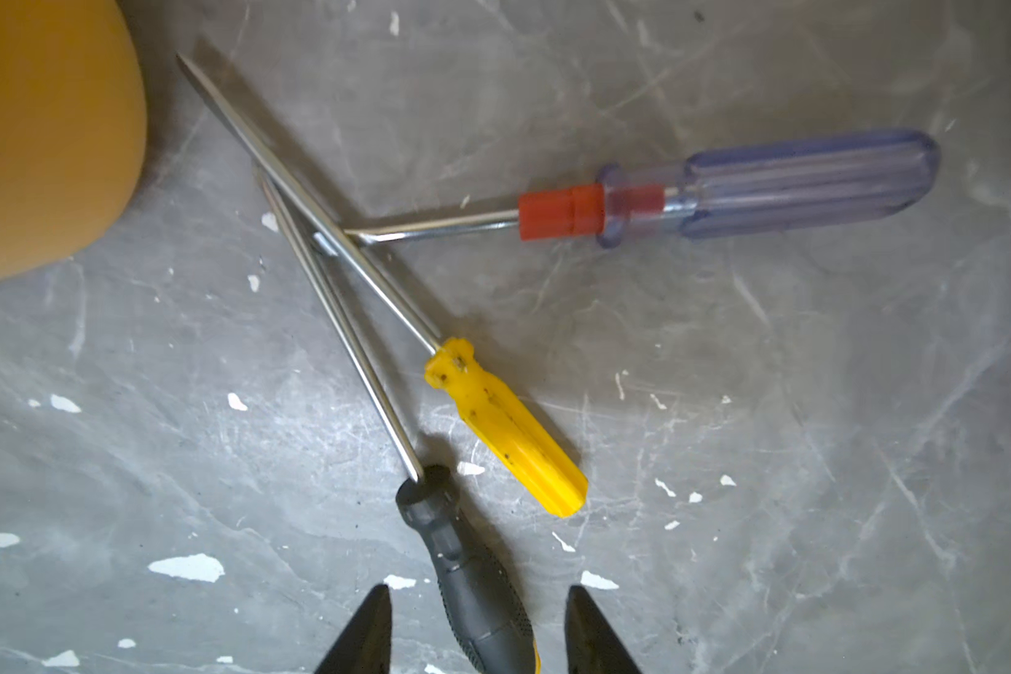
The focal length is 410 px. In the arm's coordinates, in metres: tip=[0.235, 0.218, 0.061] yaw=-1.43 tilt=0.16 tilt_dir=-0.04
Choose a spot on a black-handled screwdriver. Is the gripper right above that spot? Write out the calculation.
Black-handled screwdriver: at (468, 574)
Going straight down, the gripper lands at: (460, 486)
Gap right in the image ≈ 0.003 m
Gap up in the image ≈ -0.025 m
Image right, in the arm's axes = (cos(yaw), sin(yaw)) = (cos(-1.43), sin(-1.43)) = (0.140, -0.990)
Image up, in the arm's axes = (-sin(yaw), cos(yaw)) = (0.990, 0.140)
Move = gap right · image right + gap up · image up = 0.003 · (0.140, -0.990) + (-0.025) · (0.990, 0.140) = (-0.024, -0.006) m
Goal = tip + move = (0.235, 0.218) + (-0.024, -0.006) = (0.211, 0.212) m
Length of the move = √((-0.024)² + (-0.006)²) = 0.025 m
Lined up (within 0.02 m)? 0.025 ≥ 0.02, so no
